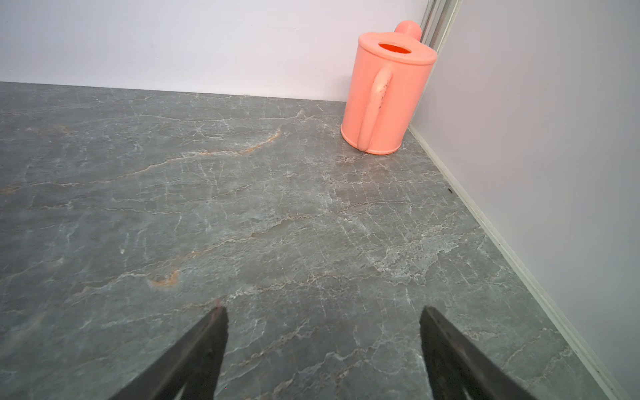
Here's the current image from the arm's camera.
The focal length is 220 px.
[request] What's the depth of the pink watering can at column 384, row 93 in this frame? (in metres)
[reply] Approximately 0.250 m
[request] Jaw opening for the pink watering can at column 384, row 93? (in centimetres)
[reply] Approximately 8.7 cm
